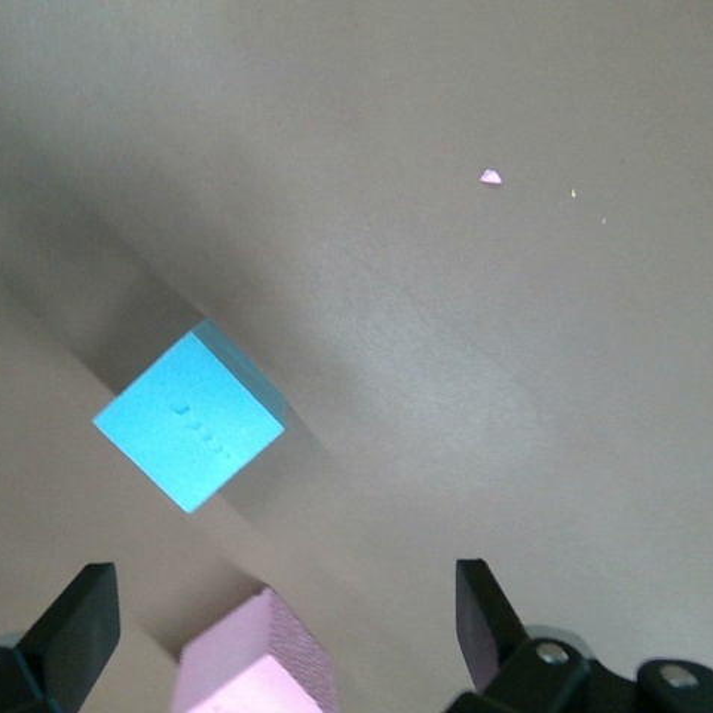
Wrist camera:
1. From the fingertips, how far forward (along the gripper axis) is the light blue block at (201, 412)? Tell me briefly.
Close to 89 mm.
2. Tell me how much farther the gripper must advance to line up with the pink cube at (257, 661). Tell me briefly.
100 mm.
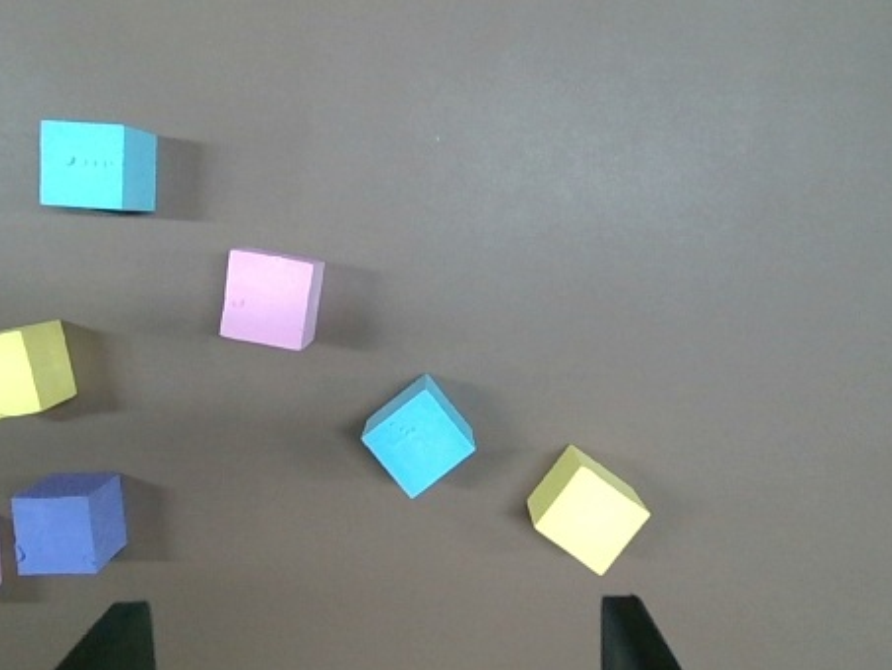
3. From the fingertips, how far forward (along the gripper axis) is the yellow-green cube at (585, 509)? Tell me briefly.
Close to 380 mm.
4. Tell me how much farther the gripper must advance to line up with the pink cube at (270, 288). Tell me briefly.
383 mm.
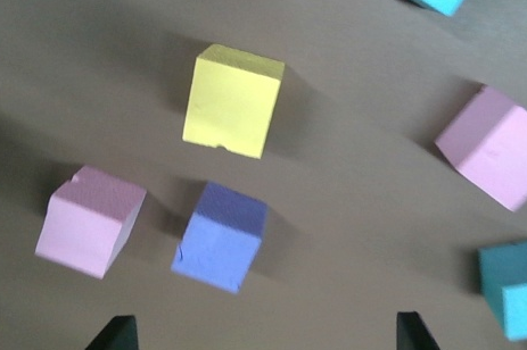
5. From the fingertips, how far forward (along the gripper axis) is the pink cube at (497, 146)? Tell me briefly.
Close to 157 mm.
6. Tell me how much farther the gripper must advance to line up with the pale pink block at (93, 210). Tell me briefly.
189 mm.
